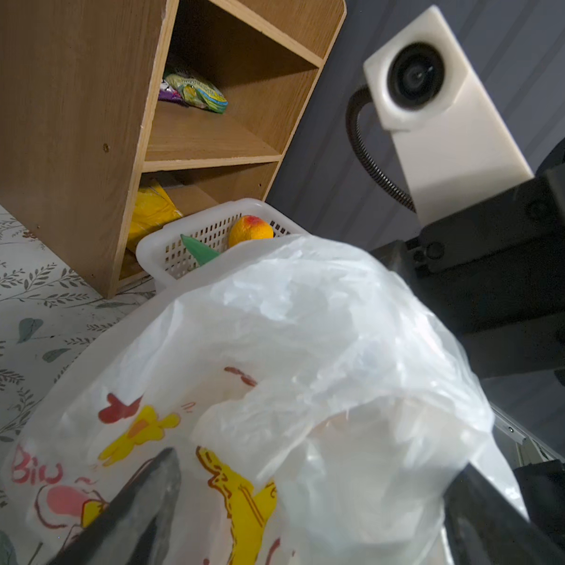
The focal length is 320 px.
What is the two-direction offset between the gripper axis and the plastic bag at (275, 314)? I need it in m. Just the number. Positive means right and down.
[-0.008, -0.039]
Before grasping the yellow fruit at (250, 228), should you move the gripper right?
No
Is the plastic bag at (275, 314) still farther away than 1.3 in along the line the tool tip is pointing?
No
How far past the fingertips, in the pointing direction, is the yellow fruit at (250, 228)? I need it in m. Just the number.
0.380
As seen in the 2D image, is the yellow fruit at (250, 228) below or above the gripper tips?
Above
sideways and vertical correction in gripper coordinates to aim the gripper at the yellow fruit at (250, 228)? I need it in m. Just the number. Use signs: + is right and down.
[-0.074, 0.051]
